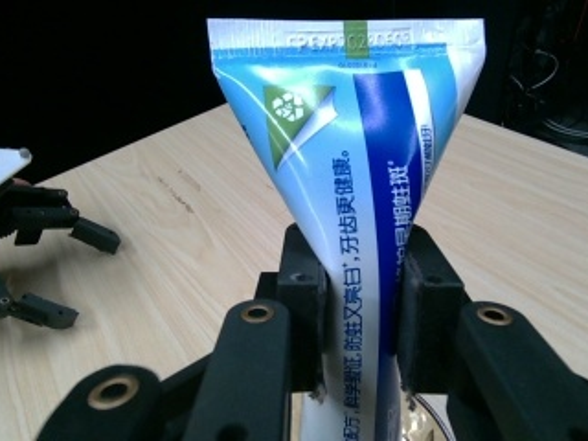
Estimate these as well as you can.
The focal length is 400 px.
nearer of the spot at (583, 252) and the spot at (129, 217) = the spot at (583, 252)
depth at the tube at (357, 184) = 0.078 m
estimated 3D distance, the spot at (52, 267) to the tube at (357, 184) = 0.392 m
camera range to the spot at (452, 252) = 0.321 m
